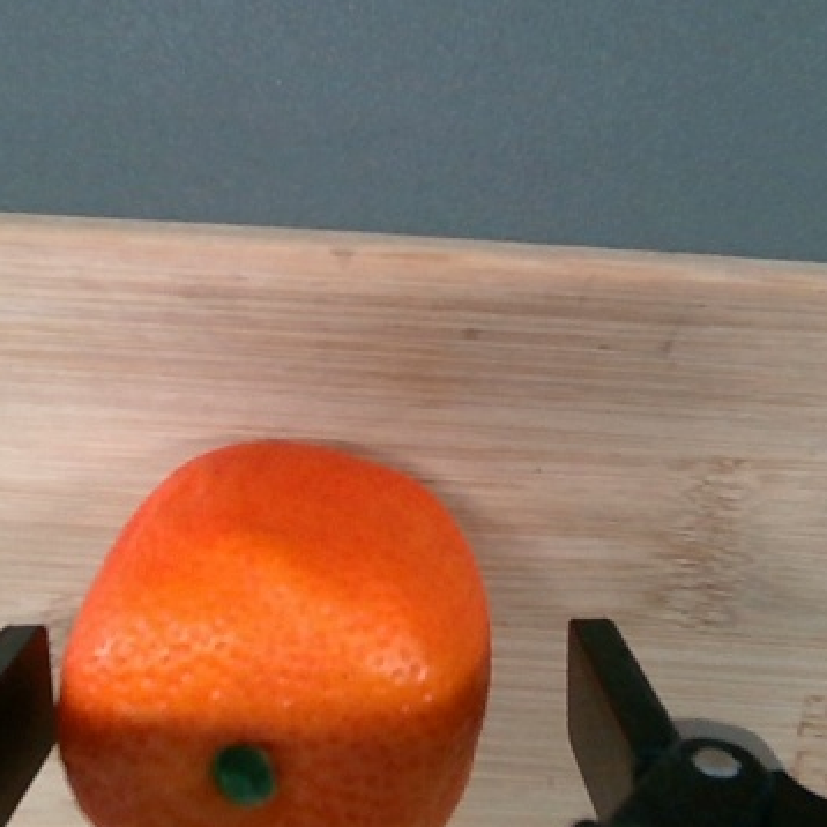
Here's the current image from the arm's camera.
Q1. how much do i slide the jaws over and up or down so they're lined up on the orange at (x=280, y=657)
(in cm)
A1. Left 0.2 centimetres, up 2.3 centimetres.

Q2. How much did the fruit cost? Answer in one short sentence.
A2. I can't tell its price from the photo.

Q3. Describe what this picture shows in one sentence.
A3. An orange fruit with a green spot where its stem would be sits on a light wooden surface between two dark gripper fingers, with a plain grey-blue area behind.

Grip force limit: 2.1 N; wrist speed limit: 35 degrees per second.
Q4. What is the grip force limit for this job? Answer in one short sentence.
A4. The grip force limit is 2.1 N.

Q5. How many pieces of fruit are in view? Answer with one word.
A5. One

